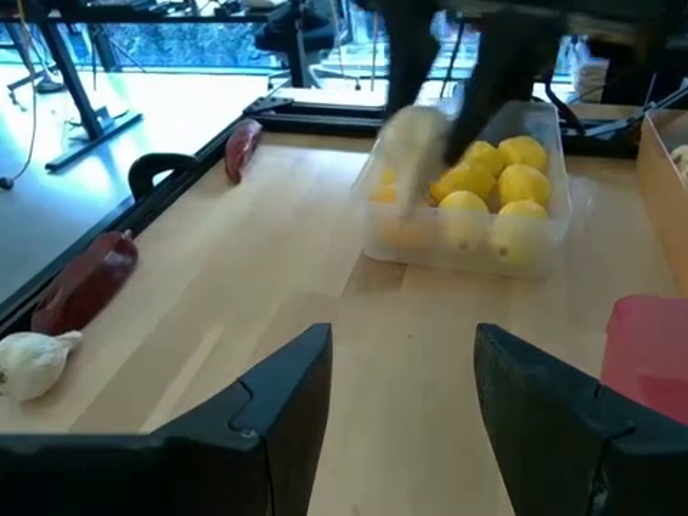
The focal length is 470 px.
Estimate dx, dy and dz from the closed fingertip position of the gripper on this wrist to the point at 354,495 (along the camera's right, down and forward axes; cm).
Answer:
(-0.9, 11.9, 16.2)

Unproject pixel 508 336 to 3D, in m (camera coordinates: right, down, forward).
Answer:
(0.034, 0.016, 0.095)

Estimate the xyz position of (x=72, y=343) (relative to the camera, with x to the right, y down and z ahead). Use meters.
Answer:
(-0.212, 0.067, 0.370)

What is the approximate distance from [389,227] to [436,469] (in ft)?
0.68

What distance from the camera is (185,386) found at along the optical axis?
0.34 metres

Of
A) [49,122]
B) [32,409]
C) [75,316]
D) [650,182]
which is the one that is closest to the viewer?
[32,409]

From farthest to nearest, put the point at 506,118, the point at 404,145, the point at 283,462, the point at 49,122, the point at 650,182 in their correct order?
the point at 49,122 > the point at 506,118 > the point at 650,182 > the point at 404,145 > the point at 283,462

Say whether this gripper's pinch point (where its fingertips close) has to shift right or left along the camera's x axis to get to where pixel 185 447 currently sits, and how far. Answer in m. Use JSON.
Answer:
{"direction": "left", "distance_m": 0.028}

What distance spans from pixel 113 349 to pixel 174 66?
12.468ft

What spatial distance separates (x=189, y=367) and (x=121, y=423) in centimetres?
5.8

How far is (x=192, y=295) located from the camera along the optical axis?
419 mm

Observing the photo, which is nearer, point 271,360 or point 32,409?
point 271,360

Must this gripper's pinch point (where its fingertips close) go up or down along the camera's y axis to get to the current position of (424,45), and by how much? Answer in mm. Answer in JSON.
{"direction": "up", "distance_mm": 142}

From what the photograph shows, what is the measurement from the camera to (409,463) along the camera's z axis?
28.2 cm

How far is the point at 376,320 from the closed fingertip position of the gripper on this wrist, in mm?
272

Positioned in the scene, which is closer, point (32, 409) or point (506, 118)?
point (32, 409)

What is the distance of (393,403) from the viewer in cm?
31.7

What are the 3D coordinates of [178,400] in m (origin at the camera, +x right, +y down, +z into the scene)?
(-0.117, 0.102, 0.334)

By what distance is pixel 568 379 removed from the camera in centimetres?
7.4

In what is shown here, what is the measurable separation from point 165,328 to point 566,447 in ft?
1.23

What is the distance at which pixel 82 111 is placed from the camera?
2795 mm

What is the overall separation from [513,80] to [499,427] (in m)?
0.21

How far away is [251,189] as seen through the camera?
0.56 metres

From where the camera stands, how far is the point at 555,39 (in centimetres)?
21.4

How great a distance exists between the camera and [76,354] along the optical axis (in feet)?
1.24

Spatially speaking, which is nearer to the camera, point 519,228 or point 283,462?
point 283,462

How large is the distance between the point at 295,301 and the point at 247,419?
0.34m
